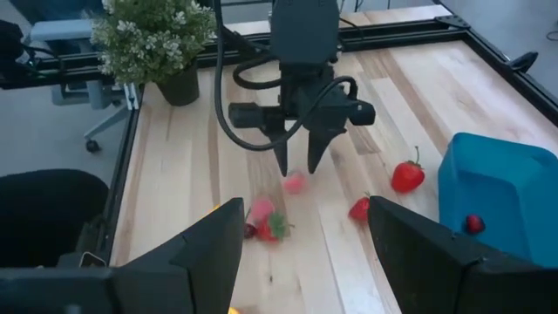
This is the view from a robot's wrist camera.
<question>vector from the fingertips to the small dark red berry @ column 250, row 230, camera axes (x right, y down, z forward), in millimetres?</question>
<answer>(-47, 72, 249)</answer>
